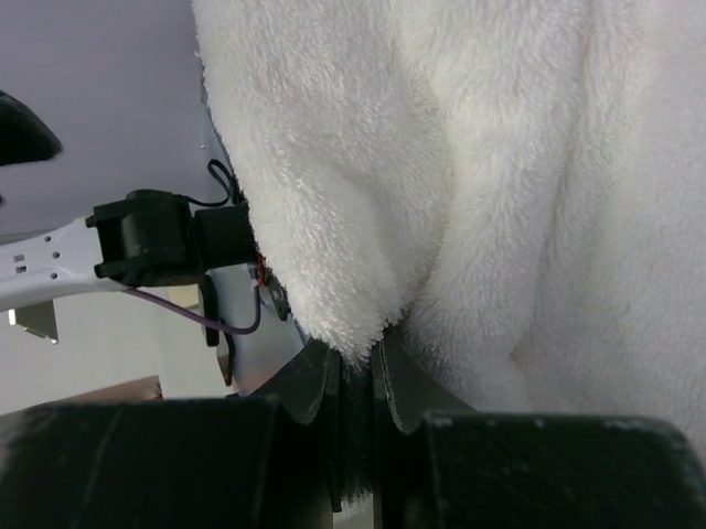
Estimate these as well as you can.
What depth does the camera see the surface at <382, 177> at, in centimetres? 12.5 cm
How far off is the surface at <566, 170> from whoever took this picture, in centimetres? 12.4 cm
The surface at <21, 272> vs the surface at <440, 180>: how much deeper into the scene is the first, in centimetres? 23.7 cm
the depth at the surface at <570, 466>, in centimetres? 3.1 cm
If I'm looking through this camera, how far away is the surface at <493, 76>, in centimetres? 11.9 cm
